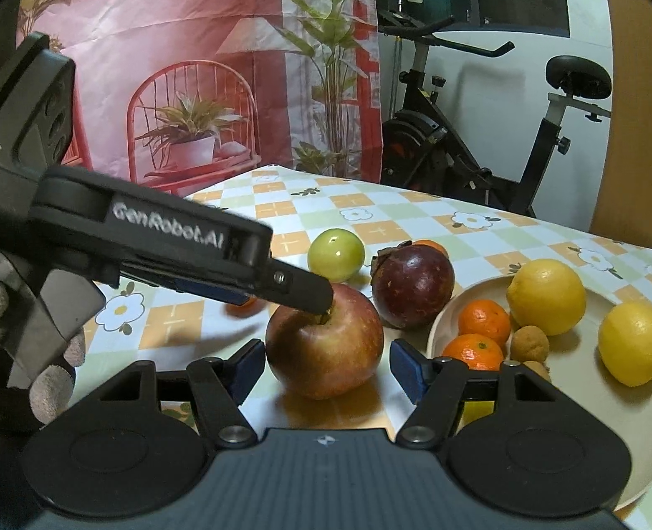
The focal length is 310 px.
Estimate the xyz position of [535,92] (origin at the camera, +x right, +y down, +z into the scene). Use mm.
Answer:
(800, -664, 854)

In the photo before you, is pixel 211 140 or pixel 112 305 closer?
pixel 112 305

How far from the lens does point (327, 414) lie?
0.536 feet

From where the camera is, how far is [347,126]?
3.524 ft

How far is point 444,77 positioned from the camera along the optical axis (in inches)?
46.87

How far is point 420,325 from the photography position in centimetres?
19.9

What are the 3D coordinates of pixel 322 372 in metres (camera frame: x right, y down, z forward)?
(-0.002, 0.047, 0.131)

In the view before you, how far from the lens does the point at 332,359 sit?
130mm

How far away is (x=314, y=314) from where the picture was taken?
0.429 ft

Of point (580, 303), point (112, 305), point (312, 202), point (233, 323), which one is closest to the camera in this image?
point (580, 303)

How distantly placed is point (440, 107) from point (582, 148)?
2.338 ft

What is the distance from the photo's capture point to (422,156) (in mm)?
1102

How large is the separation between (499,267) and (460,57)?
1293 millimetres

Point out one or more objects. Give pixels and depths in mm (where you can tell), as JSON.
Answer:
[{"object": "exercise bike", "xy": [439, 132], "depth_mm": 1034}, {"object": "cream plate", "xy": [591, 394]}, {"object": "red apple", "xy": [325, 342], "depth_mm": 132}, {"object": "dark purple mangosteen", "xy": [412, 285], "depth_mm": 191}]

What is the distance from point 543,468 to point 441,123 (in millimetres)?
1214

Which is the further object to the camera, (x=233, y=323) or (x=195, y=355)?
(x=233, y=323)

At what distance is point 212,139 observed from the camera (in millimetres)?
858

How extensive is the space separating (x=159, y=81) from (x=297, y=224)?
2.338 feet
